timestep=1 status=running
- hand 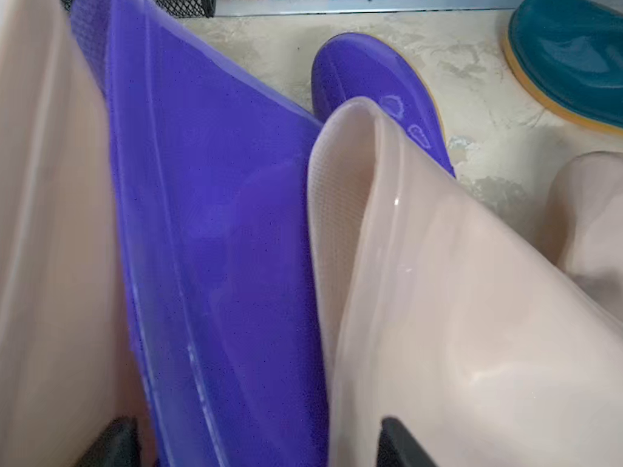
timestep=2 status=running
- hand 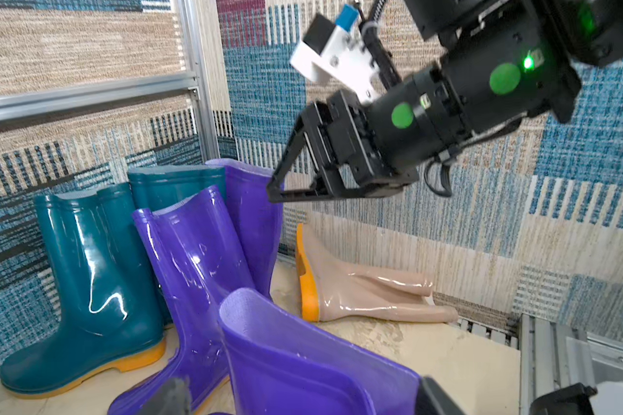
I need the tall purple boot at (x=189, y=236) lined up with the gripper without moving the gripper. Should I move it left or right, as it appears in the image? right
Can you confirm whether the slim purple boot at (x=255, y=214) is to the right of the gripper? no
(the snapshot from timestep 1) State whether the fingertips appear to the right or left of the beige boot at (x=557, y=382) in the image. left
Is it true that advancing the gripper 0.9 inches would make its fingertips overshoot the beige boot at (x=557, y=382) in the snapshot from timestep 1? no
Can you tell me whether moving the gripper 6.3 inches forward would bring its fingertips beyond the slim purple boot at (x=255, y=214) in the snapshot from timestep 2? no
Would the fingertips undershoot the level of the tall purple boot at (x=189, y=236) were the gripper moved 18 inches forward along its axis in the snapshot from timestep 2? no
